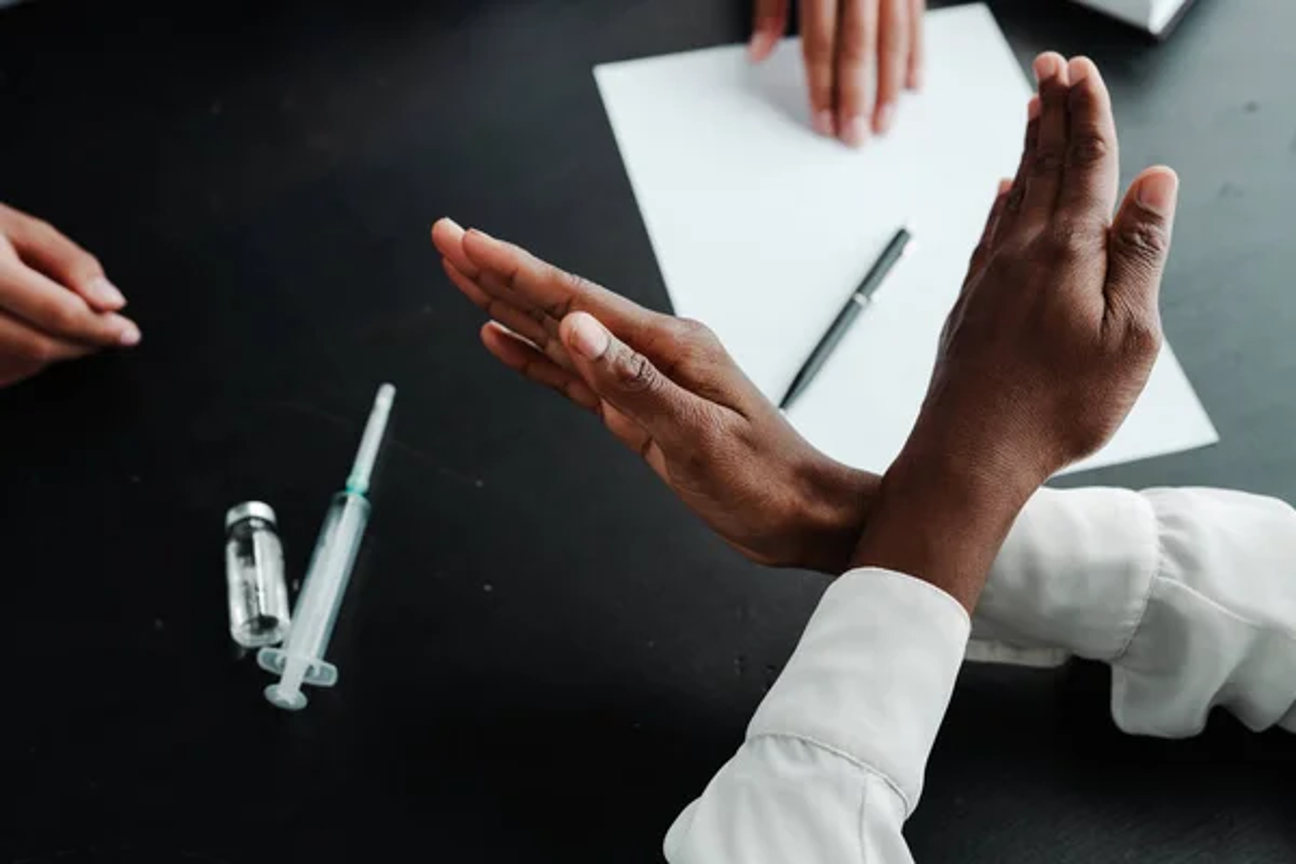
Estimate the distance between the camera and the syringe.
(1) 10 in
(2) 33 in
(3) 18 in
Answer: (2) 33 in
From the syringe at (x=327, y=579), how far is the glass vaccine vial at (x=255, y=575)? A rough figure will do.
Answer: 1 in
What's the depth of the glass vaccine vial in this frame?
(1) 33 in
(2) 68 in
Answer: (1) 33 in
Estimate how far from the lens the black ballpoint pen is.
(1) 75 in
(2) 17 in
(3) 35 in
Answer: (3) 35 in
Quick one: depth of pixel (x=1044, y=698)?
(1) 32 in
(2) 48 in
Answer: (1) 32 in
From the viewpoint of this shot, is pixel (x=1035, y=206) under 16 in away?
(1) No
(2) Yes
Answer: (1) No
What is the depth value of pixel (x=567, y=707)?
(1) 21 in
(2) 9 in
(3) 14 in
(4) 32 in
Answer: (4) 32 in
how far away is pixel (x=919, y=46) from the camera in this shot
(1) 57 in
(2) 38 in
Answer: (2) 38 in
